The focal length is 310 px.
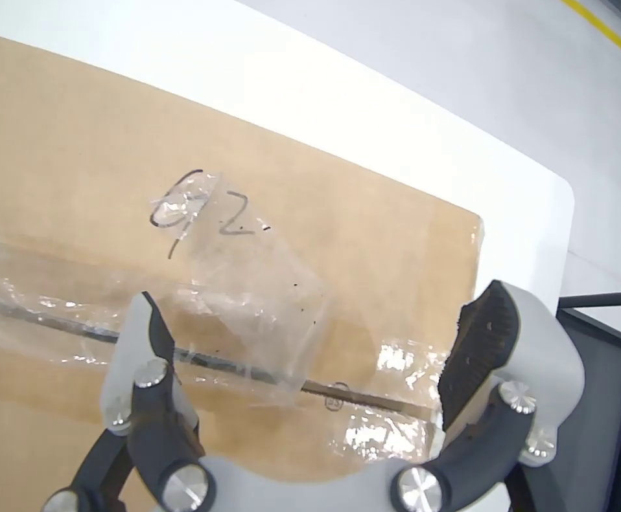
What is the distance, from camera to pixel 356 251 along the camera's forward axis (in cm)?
17.0

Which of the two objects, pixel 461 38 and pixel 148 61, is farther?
pixel 461 38

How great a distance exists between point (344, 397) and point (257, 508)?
0.112m

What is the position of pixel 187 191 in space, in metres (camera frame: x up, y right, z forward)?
(0.031, -0.061, 0.153)

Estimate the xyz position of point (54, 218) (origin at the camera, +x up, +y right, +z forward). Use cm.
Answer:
(1.7, -11.4, 13.6)

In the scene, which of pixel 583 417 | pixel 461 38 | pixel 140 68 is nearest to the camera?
pixel 140 68

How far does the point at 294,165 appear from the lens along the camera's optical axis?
170 mm

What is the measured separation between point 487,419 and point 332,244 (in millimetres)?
116

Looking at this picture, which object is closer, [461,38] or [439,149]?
[439,149]

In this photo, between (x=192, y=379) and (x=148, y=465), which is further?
(x=192, y=379)

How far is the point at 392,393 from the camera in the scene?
16.2 cm

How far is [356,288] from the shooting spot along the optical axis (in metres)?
0.166

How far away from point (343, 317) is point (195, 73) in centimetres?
31.5

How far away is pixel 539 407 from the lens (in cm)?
6.7

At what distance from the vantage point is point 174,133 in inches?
6.19

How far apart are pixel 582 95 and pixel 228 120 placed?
1.993m

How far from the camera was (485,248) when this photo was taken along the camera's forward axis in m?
0.386

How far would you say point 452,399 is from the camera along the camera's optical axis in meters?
0.084

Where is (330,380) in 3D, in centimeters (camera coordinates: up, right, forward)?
(-6.4, 0.9, 15.5)

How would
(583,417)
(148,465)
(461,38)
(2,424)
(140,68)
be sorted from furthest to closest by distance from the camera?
(461,38) > (583,417) > (140,68) > (2,424) > (148,465)

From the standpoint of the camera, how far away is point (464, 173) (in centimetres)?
39.3

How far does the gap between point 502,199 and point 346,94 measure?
244mm

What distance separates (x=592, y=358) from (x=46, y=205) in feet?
3.252
